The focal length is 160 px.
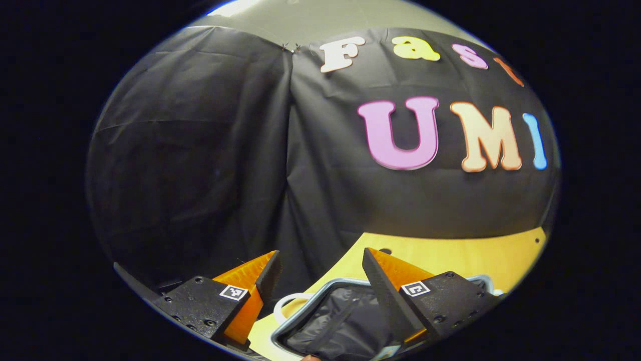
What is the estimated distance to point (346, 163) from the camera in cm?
57.3

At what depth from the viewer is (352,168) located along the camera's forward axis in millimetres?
564

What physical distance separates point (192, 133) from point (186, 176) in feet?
0.570

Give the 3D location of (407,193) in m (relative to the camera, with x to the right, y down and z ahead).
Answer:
(0.292, 0.040, 0.475)

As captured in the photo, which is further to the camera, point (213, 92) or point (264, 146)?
point (264, 146)

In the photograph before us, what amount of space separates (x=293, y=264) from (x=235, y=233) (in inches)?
15.62

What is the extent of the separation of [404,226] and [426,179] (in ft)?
0.684

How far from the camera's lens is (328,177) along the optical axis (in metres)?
0.637

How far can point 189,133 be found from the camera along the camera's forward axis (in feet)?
1.304

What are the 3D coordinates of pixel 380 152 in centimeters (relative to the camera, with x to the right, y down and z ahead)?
(19.8, -11.3, 48.7)

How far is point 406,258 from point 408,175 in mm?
302

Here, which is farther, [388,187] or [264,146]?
[264,146]

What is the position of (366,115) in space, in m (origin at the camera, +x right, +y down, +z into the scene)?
(0.153, -0.251, 0.463)

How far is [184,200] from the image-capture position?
43.6 centimetres

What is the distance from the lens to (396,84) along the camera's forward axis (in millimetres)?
365

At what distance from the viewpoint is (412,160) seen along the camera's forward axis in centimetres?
43.4

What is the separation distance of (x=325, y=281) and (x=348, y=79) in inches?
28.34

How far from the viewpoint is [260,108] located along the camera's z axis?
0.576 meters

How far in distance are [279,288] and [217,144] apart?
2.975 ft

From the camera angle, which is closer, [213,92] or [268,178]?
[213,92]

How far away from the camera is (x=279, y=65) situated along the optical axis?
54.4 cm
